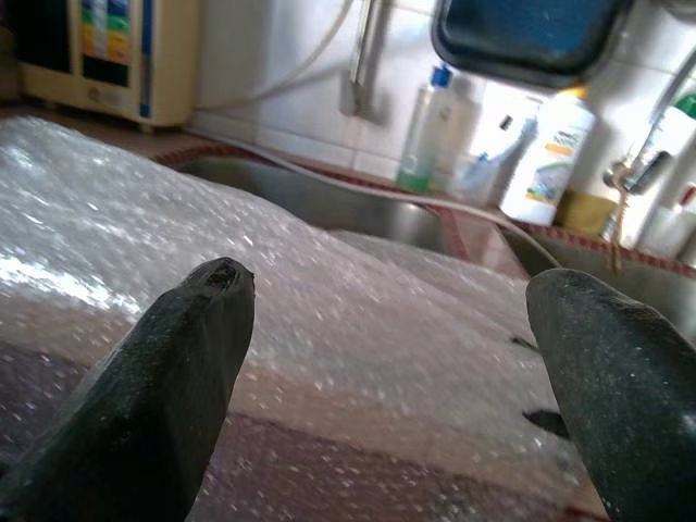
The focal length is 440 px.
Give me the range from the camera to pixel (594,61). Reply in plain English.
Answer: Pixel (594,61) appears at a camera distance of 61.7 centimeters.
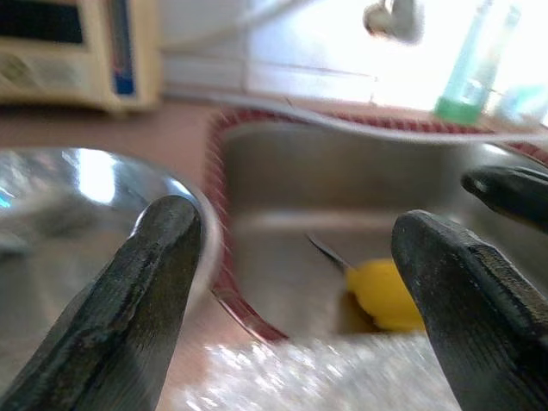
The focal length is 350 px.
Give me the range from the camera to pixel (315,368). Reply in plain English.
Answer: Pixel (315,368) appears at a camera distance of 10.1 centimeters.
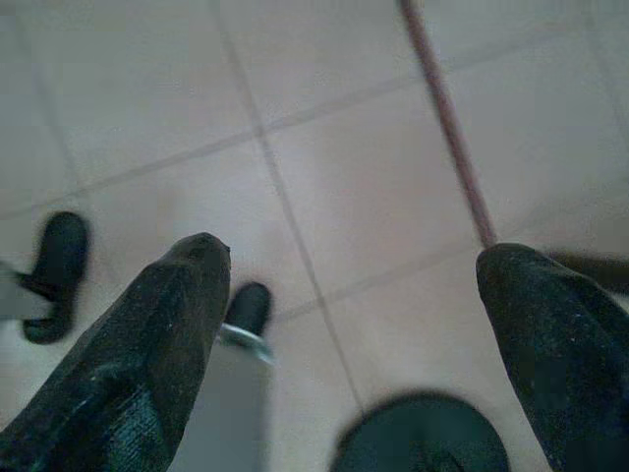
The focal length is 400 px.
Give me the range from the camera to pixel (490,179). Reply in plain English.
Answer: Pixel (490,179) appears at a camera distance of 69.8 centimeters.
